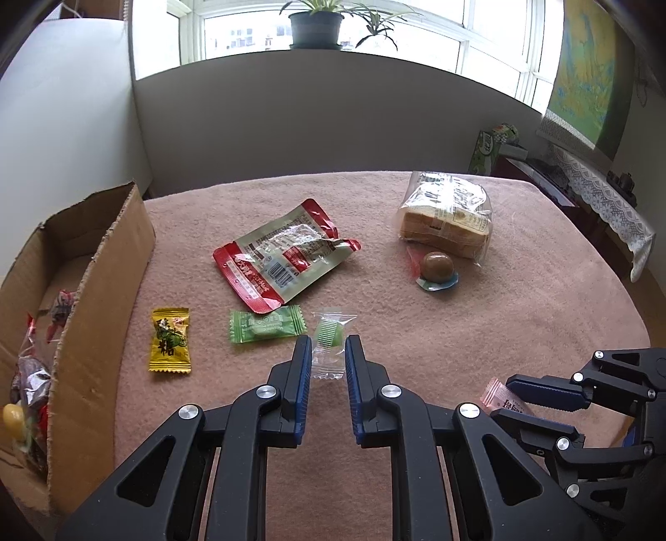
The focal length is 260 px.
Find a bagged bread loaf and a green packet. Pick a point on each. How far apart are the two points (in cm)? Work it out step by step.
Bagged bread loaf: at (448, 217), depth ~ 19.2 cm
Green packet: at (267, 329), depth ~ 15.2 cm
Difference across the image ~ 15.9 cm
Depth difference = 19.2 - 15.2 = 4.0 cm
Total distance = sqrt(difference across the image**2 + depth difference**2) = sqrt(15.9**2 + 4.0**2) = 16.4 cm
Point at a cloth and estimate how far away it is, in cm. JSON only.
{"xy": [520, 316], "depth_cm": 16.6}
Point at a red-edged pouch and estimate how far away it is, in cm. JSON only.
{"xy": [287, 260], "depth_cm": 18.2}
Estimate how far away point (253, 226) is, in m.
0.226
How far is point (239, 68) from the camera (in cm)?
45.2
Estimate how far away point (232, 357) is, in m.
0.141
